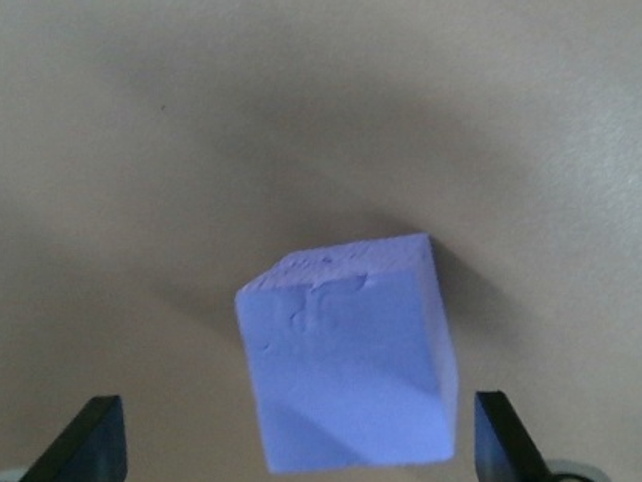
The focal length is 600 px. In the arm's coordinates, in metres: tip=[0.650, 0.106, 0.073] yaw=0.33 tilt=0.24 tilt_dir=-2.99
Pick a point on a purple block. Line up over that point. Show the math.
Purple block: at (344, 353)
Spot straight below the gripper: (315, 381)
Offset right in the image ≈ 0.009 m
Offset up in the image ≈ 0.010 m
Image right, in the arm's axes = (cos(yaw), sin(yaw)) = (cos(0.33), sin(0.33)) = (0.946, 0.324)
Image up, in the arm's axes = (-sin(yaw), cos(yaw)) = (-0.324, 0.946)
Move = offset right * image right + offset up * image up = 0.009 * (0.946, 0.324) + 0.010 * (-0.324, 0.946) = (0.005, 0.012) m
New position = tip + move = (0.650, 0.106) + (0.005, 0.012) = (0.655, 0.118) m
Distance to move = sqrt(0.005^2 + 0.012^2) = 0.013 m
Lined up already (within 0.02 m)? 0.013 < 0.02, so yes
